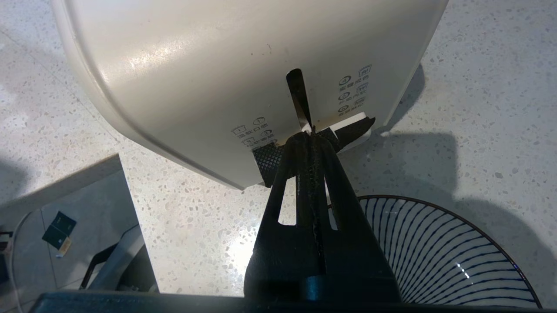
Compute the depth of the spot at pixel column 475, row 135 in camera coordinates. [mm] Just the number.
Answer: 216
Compute the depth of the spot at pixel column 511, row 103 in camera coordinates. [mm] Just the number.
Answer: 216
Compute the depth of the lever at pixel column 347, row 130 in camera coordinates. [mm] Just the number.
Answer: 139
Compute the depth of the spot at pixel column 495, row 198 in camera coordinates. [mm] Just the number.
Answer: 206
Compute the depth of the spot at pixel column 132, row 261 in camera coordinates. [mm] Just the number.
Answer: 942
Compute the depth of the spot at pixel column 465, row 65 in camera coordinates. [mm] Just the number.
Answer: 227
The spot at pixel column 355, row 158 is how far from the lever at pixel column 347, row 130, in mm? Just the number.
Answer: 93
